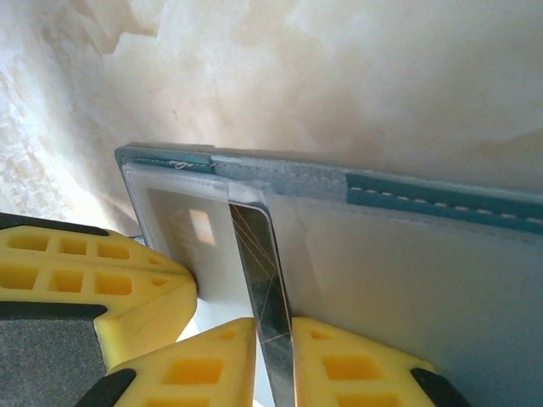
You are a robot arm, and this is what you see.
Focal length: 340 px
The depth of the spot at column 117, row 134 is 129 mm.
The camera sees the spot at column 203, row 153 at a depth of 95 mm.
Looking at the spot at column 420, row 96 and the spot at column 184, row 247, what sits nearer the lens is the spot at column 420, row 96.
